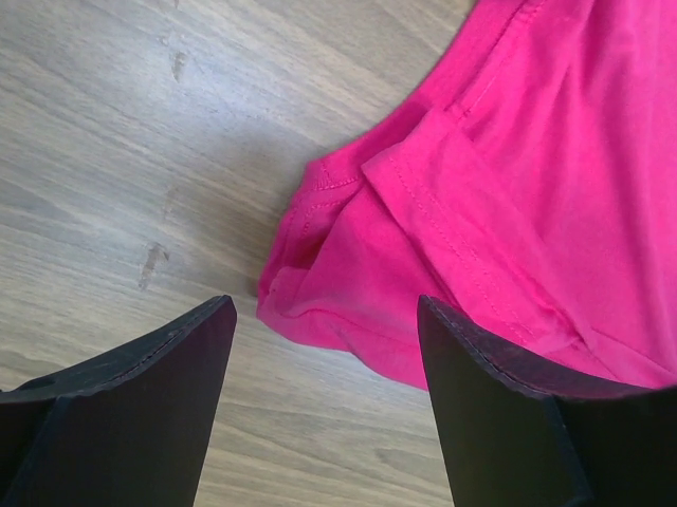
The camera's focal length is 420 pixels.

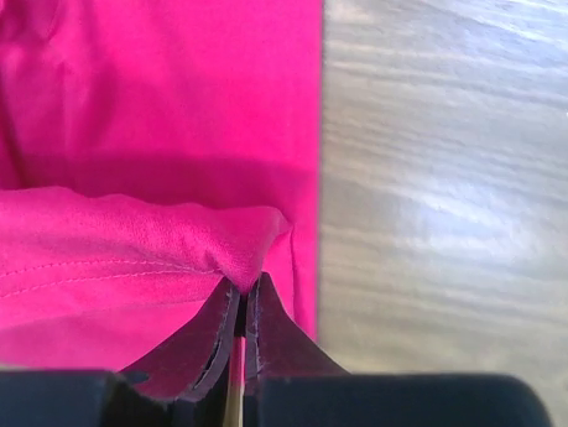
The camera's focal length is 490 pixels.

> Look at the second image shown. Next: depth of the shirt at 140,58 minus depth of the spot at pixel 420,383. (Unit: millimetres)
156 millimeters
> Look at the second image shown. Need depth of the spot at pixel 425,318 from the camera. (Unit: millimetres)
232 millimeters
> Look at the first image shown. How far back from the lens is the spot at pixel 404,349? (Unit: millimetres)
232 millimeters
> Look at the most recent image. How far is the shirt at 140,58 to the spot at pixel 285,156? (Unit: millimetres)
69 millimeters
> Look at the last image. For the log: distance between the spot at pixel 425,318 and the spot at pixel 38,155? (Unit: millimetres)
191 millimeters
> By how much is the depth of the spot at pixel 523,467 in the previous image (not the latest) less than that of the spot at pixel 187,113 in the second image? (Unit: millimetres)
128 millimeters
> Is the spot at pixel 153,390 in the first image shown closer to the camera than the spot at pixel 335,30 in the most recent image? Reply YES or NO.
YES
